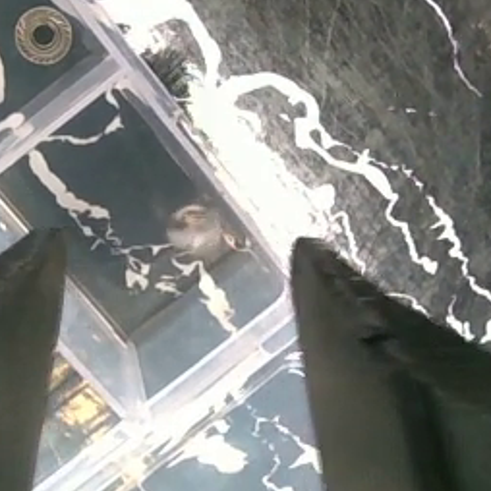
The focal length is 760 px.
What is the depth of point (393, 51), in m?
0.199
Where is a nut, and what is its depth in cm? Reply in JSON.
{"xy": [39, 35], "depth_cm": 18.5}
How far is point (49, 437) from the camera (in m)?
0.198
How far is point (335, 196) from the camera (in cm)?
20.4
